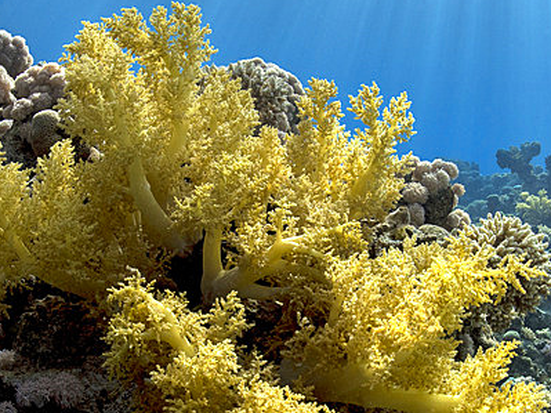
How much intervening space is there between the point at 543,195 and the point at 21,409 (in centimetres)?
1982

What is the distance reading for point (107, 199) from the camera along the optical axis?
408 cm

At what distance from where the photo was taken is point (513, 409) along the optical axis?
3044 mm

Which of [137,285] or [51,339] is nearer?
[137,285]

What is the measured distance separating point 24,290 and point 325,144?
6.60ft

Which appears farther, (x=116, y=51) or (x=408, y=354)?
(x=116, y=51)

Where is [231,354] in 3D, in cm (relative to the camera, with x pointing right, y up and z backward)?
(-18, -66, -303)

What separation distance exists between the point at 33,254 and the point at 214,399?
50.5 inches

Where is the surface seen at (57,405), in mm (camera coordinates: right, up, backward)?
(-1104, -1056, -3796)

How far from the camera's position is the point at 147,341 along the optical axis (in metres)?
3.31

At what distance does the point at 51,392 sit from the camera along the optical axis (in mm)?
3765

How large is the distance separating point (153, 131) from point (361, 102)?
3.81ft

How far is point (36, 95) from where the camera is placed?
5.48 metres

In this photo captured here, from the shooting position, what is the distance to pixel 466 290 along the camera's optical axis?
3.19 meters

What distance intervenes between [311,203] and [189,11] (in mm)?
1255

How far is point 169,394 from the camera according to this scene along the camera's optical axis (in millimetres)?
3166

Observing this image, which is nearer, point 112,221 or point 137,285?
point 137,285

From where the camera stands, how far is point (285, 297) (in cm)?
379

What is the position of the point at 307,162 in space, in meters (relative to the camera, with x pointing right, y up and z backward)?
(0.21, 0.27, -4.20)

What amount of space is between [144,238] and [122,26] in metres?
1.24

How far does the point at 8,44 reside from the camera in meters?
6.55
